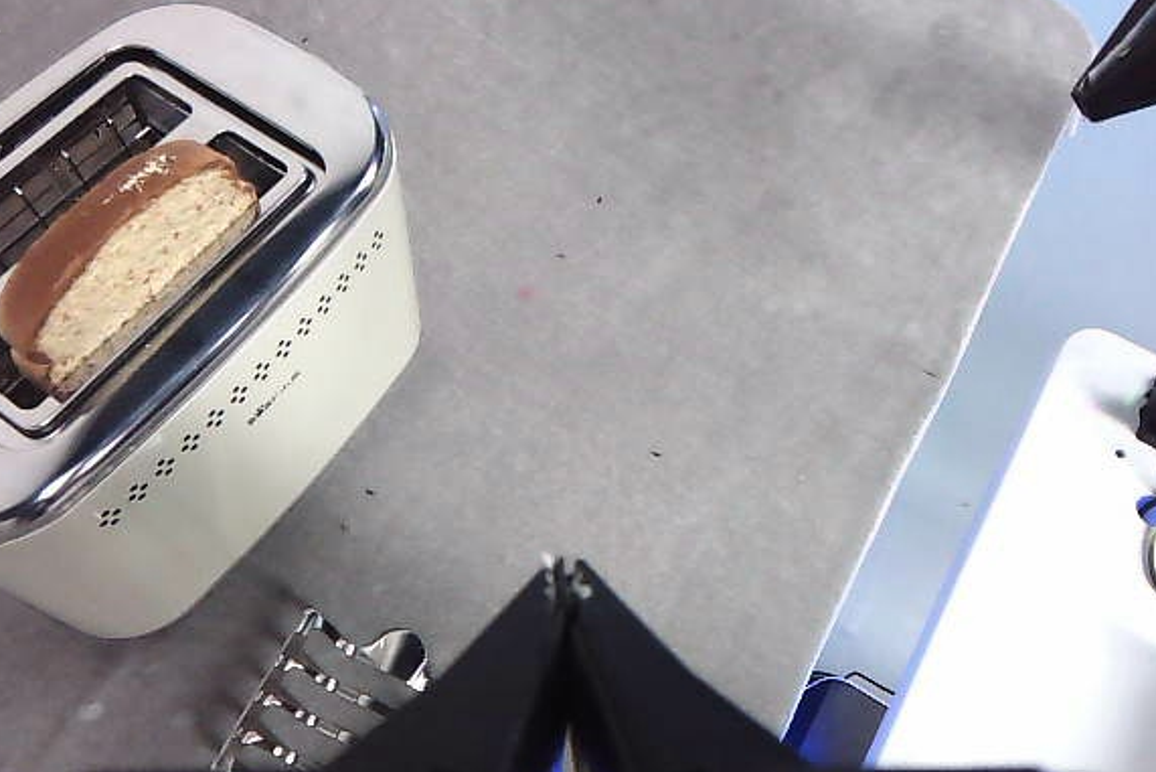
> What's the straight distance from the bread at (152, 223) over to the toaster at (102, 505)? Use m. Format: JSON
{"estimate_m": 0.110}
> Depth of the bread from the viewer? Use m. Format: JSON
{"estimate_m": 0.314}
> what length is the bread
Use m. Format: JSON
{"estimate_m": 0.099}
